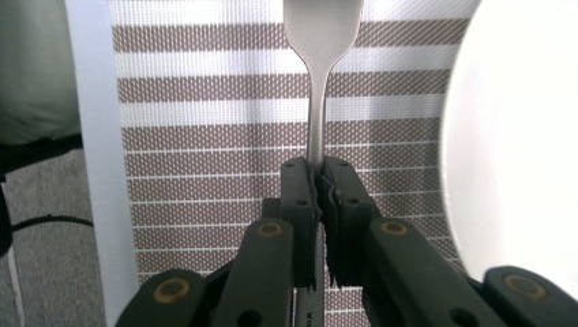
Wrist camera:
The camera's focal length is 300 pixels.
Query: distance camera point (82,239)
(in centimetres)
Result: 74.8 centimetres
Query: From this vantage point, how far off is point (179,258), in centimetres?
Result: 15.0 centimetres
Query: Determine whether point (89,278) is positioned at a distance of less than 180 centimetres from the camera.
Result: yes
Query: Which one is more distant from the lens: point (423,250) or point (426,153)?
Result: point (426,153)
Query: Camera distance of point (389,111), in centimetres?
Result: 14.3 centimetres
